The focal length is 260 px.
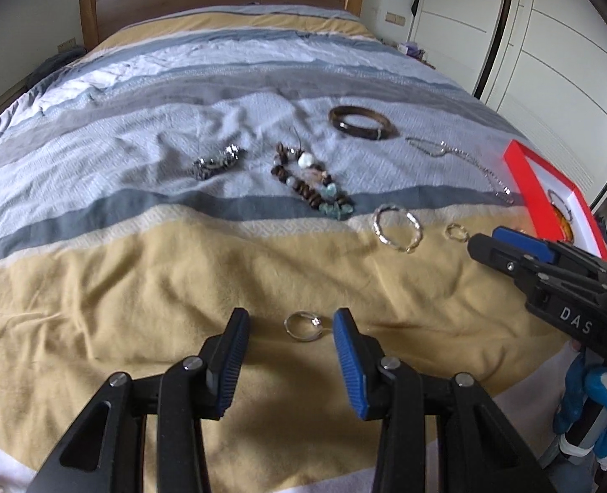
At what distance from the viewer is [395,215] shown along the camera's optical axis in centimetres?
18.7

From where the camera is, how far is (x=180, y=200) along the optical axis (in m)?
0.158

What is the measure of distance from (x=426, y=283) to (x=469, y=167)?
19.4 cm

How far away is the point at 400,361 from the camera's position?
0.078 m

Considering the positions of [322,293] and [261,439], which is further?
[322,293]

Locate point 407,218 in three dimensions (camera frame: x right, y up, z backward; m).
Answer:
(0.080, 0.022, -0.187)

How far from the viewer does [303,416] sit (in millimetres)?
96

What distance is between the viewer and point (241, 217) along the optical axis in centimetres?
16.8

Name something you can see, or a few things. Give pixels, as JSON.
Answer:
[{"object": "small silver ring", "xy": [303, 326]}]

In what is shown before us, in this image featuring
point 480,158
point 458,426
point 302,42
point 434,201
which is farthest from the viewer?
point 302,42

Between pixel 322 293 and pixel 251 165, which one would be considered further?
pixel 251 165

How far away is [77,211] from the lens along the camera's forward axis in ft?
0.469

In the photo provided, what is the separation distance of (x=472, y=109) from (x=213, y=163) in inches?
22.90

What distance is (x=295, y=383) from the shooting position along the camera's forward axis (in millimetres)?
106

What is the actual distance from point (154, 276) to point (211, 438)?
0.089m

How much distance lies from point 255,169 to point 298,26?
1211 mm

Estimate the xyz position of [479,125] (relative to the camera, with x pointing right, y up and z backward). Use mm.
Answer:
(328, 221, -354)

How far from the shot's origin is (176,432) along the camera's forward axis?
1.77 inches
